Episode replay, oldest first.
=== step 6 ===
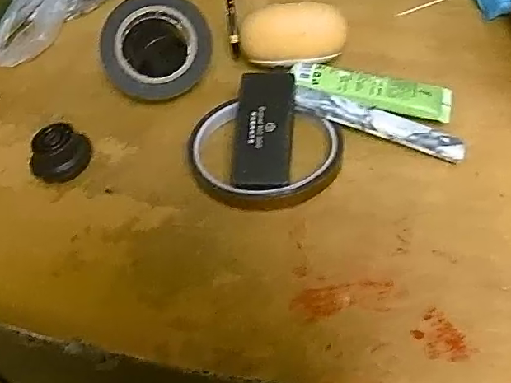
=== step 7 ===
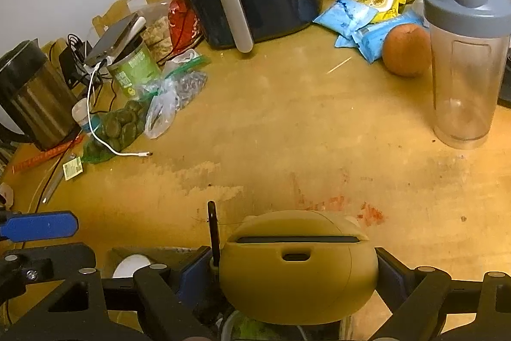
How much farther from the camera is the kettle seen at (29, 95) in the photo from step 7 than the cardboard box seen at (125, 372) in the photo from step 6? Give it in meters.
0.29 m
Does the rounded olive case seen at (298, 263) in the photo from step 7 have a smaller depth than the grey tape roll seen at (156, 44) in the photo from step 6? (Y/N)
Y
